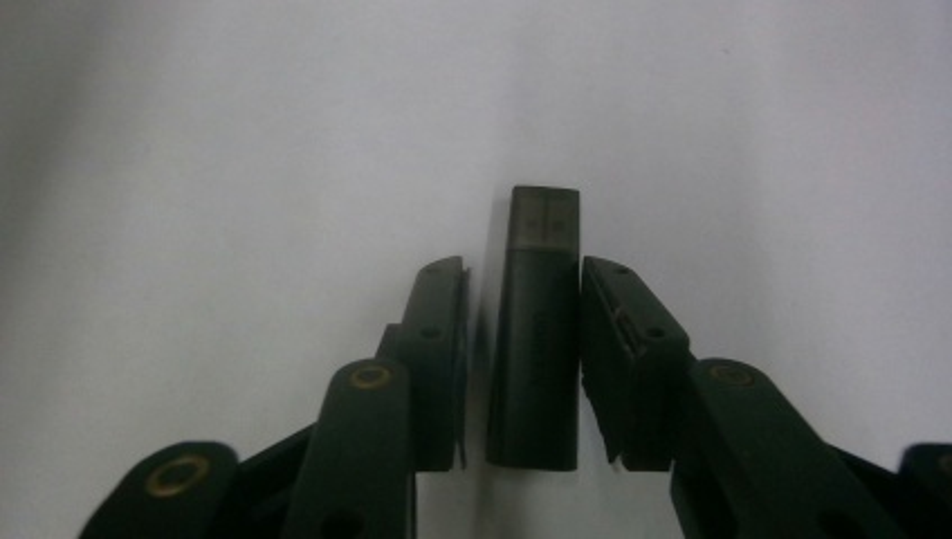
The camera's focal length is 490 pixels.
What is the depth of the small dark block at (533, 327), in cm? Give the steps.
Physical size: about 1.5 cm
Edges: (500, 327), (578, 329)
Size in the image = sqrt((578 - 500)^2 + (329 - 327)^2) = 78 px
Depth = focal length * physical size / size in the image = 490 * 1.5 / 78 = 9.4 cm
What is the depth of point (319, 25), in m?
0.130
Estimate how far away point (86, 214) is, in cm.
11.3
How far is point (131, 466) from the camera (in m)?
0.099
